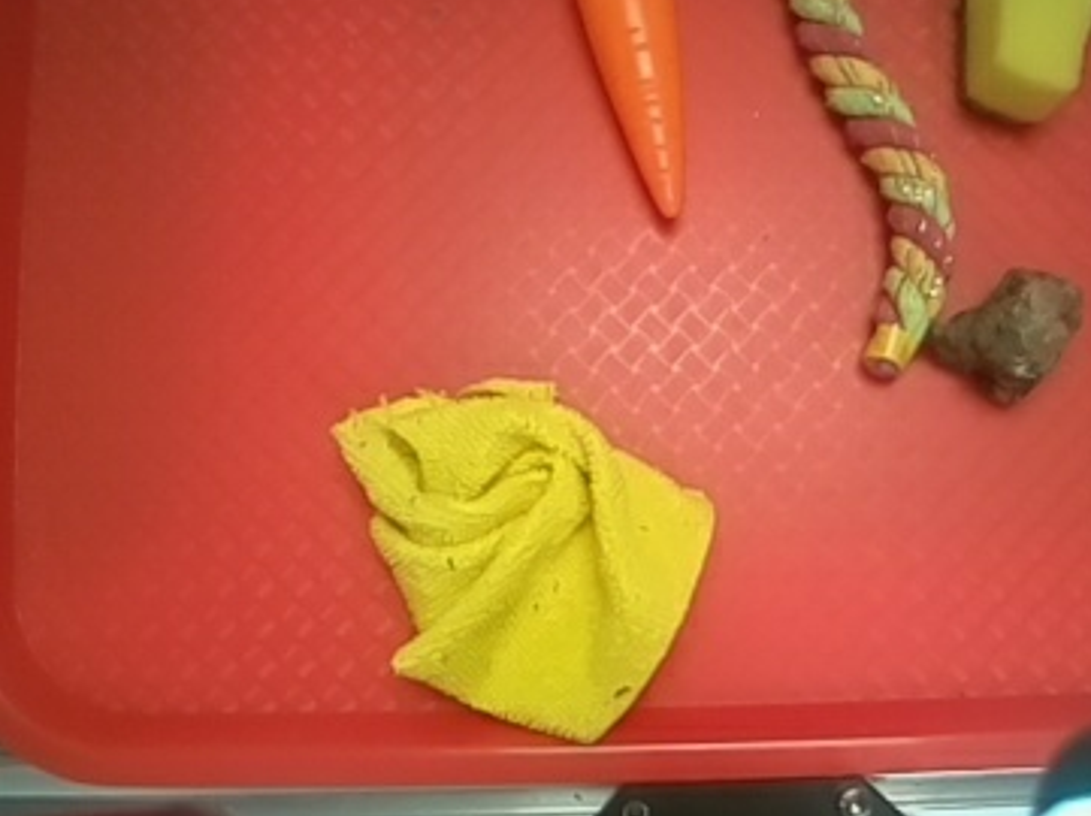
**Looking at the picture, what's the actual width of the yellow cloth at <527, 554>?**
10.2cm

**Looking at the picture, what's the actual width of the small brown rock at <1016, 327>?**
2.7cm

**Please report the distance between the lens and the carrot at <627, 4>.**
27.8cm

